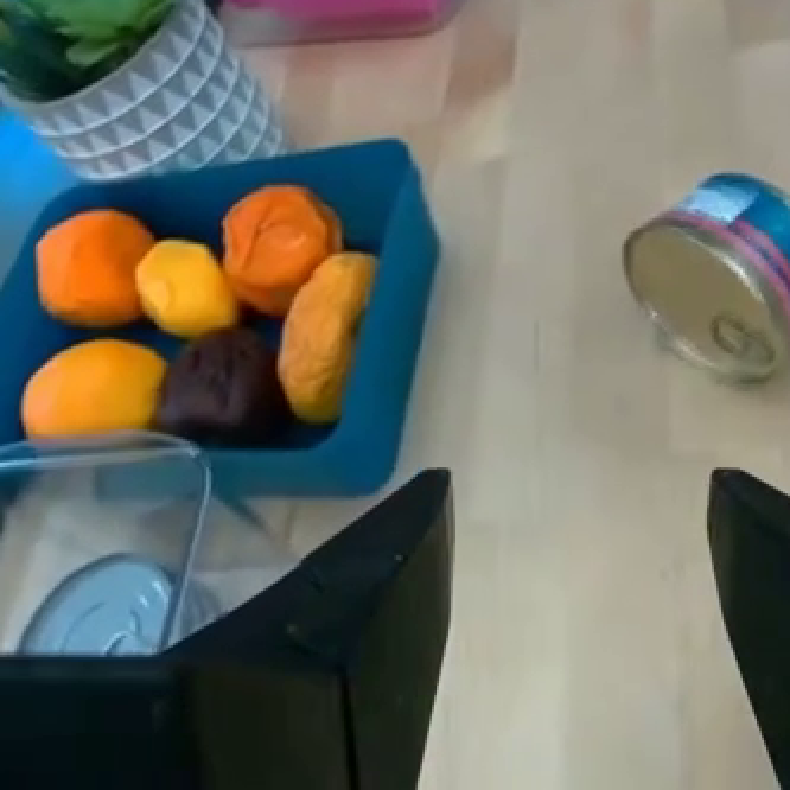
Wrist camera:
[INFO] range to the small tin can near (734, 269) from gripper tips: 21.2cm.
